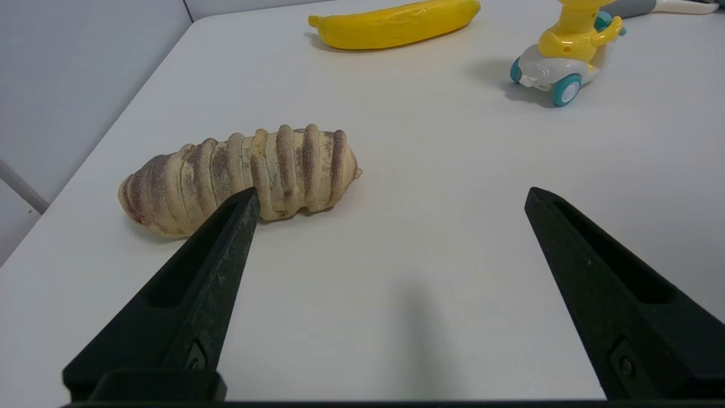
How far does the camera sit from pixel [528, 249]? About 8.2 in from the camera.
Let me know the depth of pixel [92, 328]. I'd estimate 8.0 in.
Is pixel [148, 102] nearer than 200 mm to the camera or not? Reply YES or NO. NO
